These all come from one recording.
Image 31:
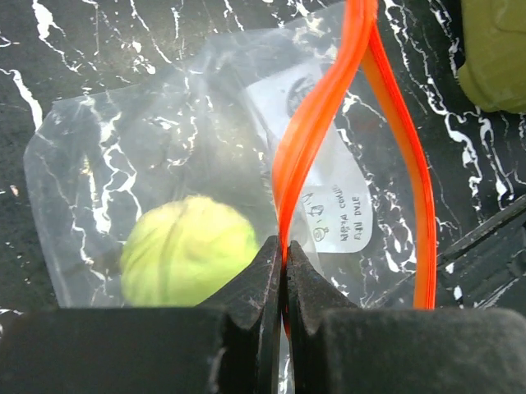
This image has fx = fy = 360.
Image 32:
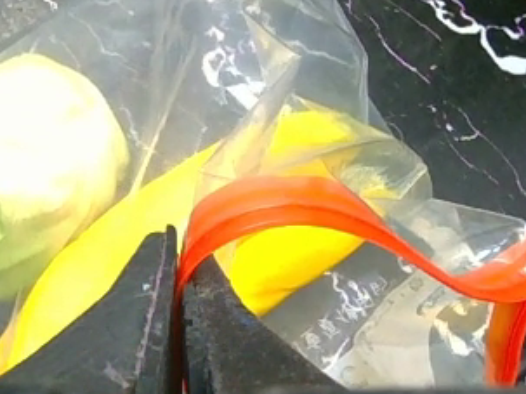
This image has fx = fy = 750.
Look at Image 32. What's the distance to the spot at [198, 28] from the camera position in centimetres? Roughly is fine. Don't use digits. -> Thirty-eight centimetres.
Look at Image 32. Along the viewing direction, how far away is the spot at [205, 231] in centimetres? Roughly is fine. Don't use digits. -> Thirteen centimetres.
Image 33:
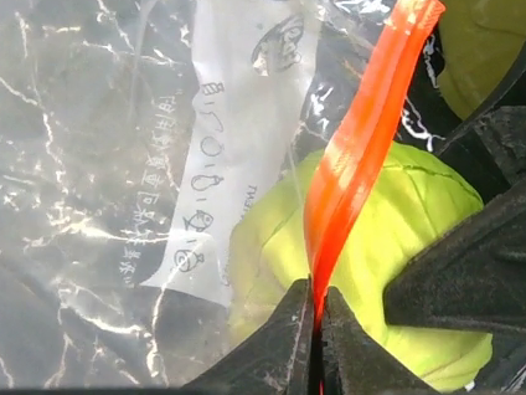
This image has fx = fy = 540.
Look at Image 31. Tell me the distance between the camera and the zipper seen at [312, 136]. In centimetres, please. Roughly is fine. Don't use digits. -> Twelve centimetres.
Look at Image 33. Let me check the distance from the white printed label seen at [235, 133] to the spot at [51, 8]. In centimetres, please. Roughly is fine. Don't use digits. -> Thirteen centimetres.
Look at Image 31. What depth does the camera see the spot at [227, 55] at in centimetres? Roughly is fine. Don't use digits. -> Thirty-two centimetres.
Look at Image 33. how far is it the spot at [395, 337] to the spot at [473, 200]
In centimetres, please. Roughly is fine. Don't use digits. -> Five centimetres.
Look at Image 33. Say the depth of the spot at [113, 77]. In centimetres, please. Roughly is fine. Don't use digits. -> Thirty-five centimetres.
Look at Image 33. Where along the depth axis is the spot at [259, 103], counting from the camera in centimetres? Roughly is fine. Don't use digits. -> Thirty-eight centimetres.
